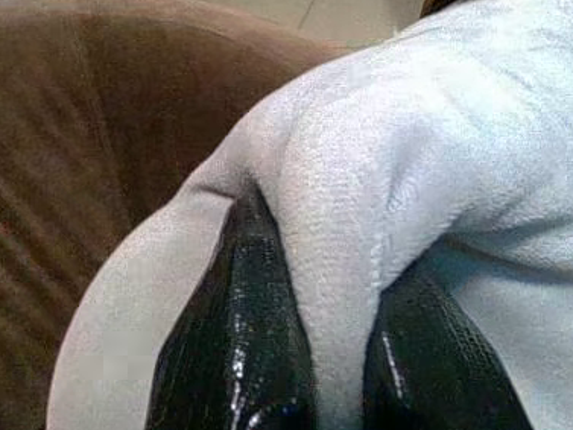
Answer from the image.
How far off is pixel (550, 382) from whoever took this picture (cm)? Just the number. 10.9
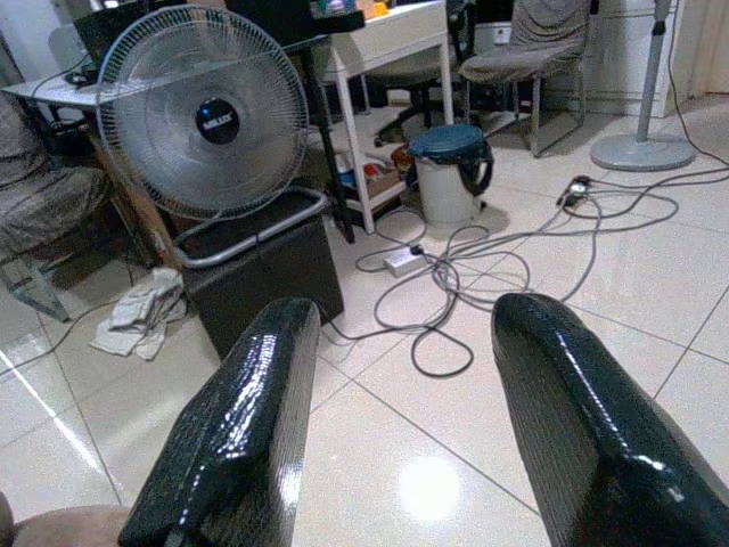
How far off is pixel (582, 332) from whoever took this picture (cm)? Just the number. 7.7
